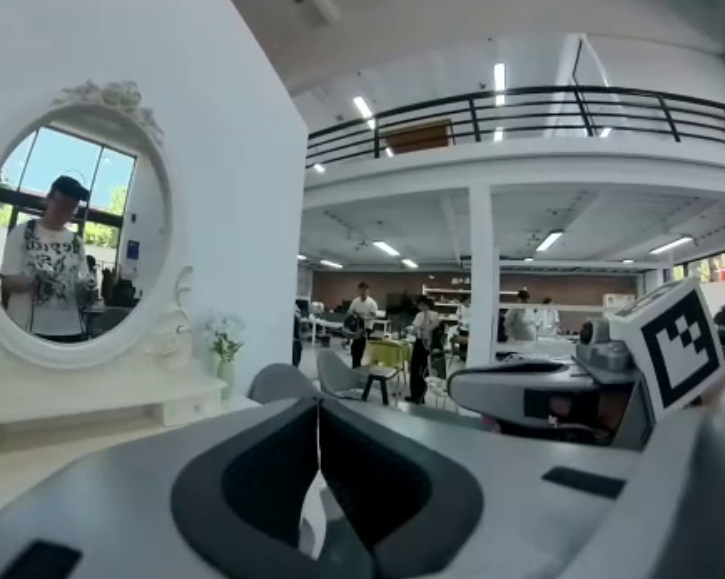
What's the range from the camera to the spot at [258, 144] in m? Round it.
0.9 m
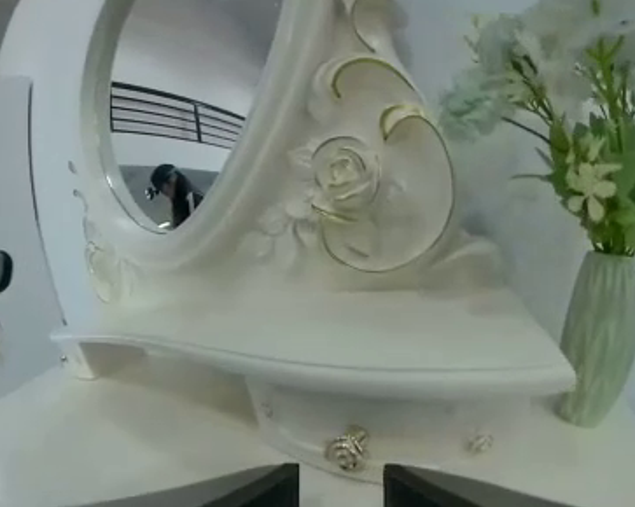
What's the range from the camera to the rose at [343, 173] in m? Round it.
0.2 m
